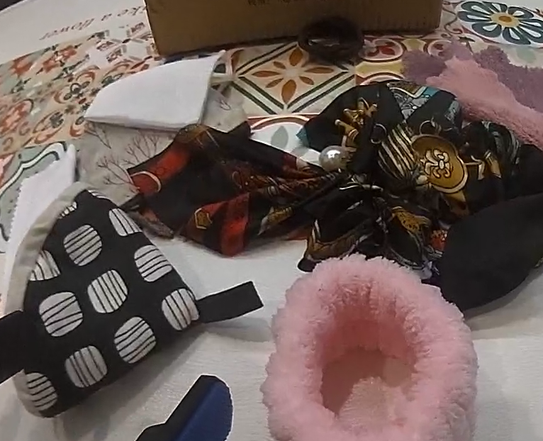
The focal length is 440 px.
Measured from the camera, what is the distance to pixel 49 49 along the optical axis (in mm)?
451

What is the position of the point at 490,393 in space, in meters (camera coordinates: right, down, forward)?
(0.085, 0.070, 0.148)

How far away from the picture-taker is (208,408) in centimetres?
10.1

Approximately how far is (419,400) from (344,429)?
0.075 ft

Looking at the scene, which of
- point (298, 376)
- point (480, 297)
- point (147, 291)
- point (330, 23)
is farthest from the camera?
point (330, 23)

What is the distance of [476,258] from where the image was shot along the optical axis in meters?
0.157

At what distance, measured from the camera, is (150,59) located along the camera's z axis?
1.196 ft

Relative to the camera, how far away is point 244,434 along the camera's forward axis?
160 mm

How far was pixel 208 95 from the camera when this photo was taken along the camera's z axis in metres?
0.271

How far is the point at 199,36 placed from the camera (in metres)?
0.332

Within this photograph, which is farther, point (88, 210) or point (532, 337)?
point (88, 210)

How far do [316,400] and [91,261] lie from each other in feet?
0.394

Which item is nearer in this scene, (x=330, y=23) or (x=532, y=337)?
(x=532, y=337)

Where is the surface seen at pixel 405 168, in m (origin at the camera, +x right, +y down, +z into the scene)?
(0.059, -0.024, 0.188)

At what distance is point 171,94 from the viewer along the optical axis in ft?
0.868

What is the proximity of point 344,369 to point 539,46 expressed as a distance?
312mm

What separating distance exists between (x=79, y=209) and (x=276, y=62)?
0.195 m

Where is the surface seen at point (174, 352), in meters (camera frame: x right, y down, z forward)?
(-0.046, 0.057, 0.188)

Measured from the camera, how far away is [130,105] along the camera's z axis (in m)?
0.261

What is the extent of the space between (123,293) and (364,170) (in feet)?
0.412

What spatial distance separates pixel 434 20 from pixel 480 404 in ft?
0.948

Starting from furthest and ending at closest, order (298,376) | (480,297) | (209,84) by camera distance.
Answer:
(209,84) > (480,297) > (298,376)

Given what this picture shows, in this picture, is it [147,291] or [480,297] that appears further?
[147,291]
